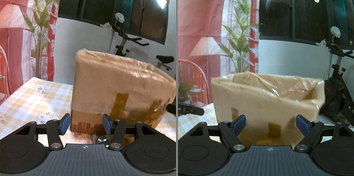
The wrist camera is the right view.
Prompt: Depth of point <304, 42> from the viewer in mm?
Response: 1343

Prompt: Depth of the cardboard box at <265, 101> from the viewer in mm?
Response: 192

Prompt: Depth of point <248, 73> from the viewer in mm?
Response: 436

